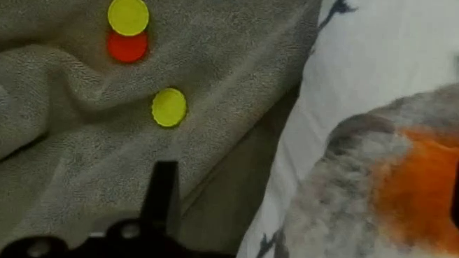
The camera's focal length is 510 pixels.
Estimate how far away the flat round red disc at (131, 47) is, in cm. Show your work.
Actual size ≈ 3.3 cm
Endpoints: (106, 48), (147, 47)
Apparent size = √((147 − 106)² + (48 − 47)²) = 41 px
Depth = focal length × actual size / apparent size = 510 × 3.3 / 41 = 41.0 cm
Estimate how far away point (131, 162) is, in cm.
40.0
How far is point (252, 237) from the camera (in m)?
0.349
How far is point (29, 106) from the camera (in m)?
0.393
